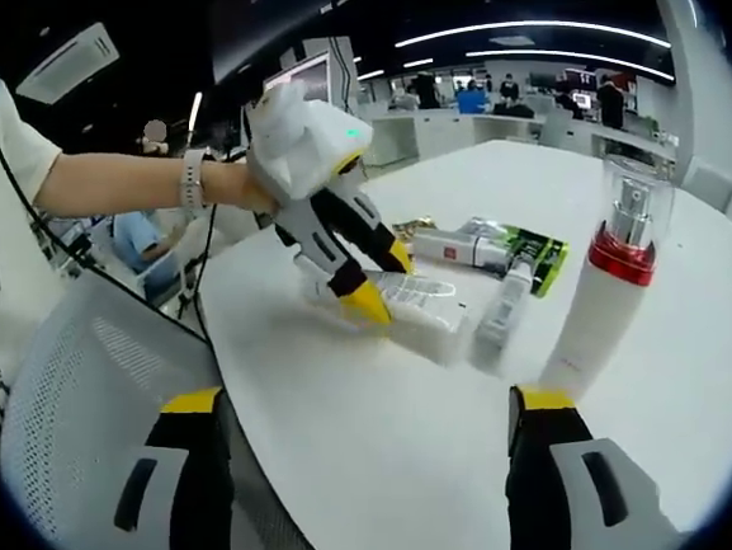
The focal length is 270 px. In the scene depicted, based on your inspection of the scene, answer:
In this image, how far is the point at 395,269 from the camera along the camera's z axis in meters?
0.263

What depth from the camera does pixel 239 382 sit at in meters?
0.226

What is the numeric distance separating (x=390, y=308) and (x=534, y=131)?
10.502 ft

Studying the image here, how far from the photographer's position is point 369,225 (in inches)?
9.63

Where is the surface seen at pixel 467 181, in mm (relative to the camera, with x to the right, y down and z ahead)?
(228, -211, 550)

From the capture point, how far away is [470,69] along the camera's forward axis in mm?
3857

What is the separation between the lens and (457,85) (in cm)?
414.2

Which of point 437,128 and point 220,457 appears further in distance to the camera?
point 437,128

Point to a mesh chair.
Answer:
(80,412)

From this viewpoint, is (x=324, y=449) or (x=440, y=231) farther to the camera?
(x=440, y=231)

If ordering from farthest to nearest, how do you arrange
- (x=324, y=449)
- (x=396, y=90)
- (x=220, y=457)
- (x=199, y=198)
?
(x=396, y=90) → (x=199, y=198) → (x=324, y=449) → (x=220, y=457)

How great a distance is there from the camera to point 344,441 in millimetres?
168

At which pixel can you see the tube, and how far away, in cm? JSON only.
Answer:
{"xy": [420, 308], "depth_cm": 21.8}

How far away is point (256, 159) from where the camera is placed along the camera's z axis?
0.541 ft

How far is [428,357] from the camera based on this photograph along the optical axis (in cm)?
21.5

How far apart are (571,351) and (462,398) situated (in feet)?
0.294

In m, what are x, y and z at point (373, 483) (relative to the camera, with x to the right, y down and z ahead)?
(0.005, 0.137, 0.138)

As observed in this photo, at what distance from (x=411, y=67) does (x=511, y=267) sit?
18.307 feet

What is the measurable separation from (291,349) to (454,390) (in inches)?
6.23
